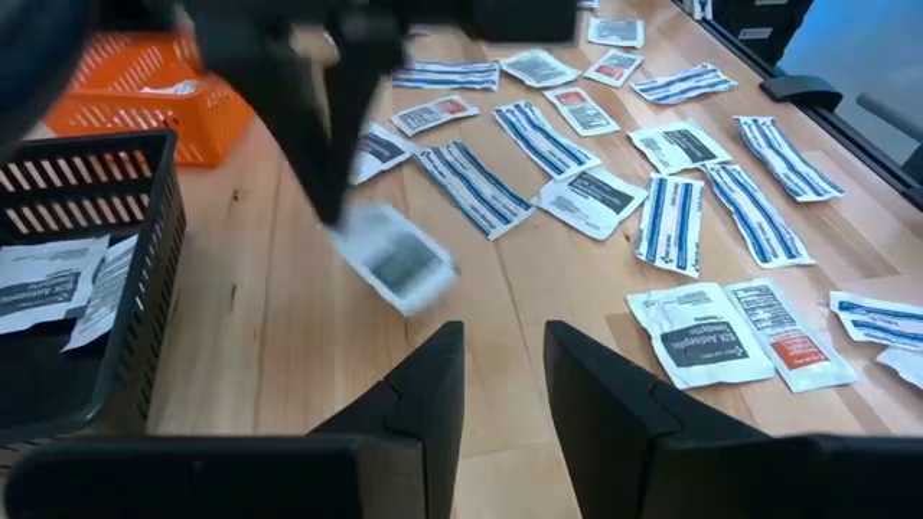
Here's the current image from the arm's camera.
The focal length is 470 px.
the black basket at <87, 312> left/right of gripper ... left
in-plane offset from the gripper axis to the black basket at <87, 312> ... 18.3 centimeters to the left, then 3.8 centimeters down
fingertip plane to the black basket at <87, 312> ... 9.4 centimeters
